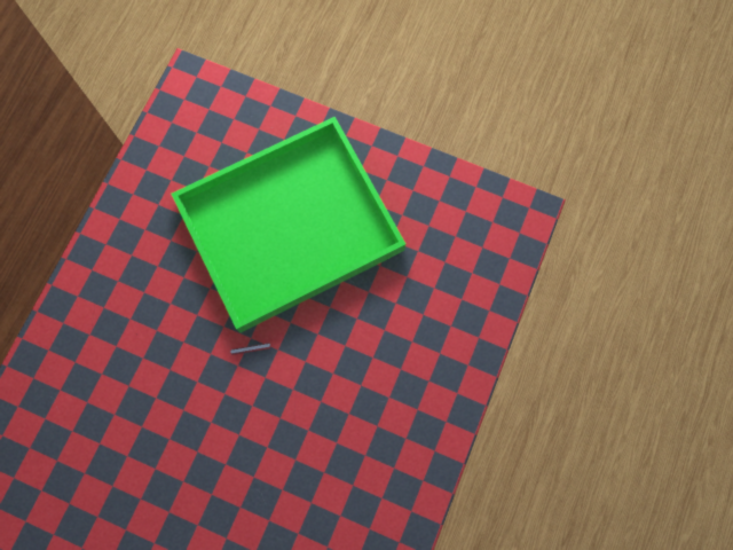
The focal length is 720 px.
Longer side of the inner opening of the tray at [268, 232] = 19.3 centimeters
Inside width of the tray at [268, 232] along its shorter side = 16.1 centimeters
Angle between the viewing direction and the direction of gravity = 15°
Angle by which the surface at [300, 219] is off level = 0°
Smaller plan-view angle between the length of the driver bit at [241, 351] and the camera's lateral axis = 10°
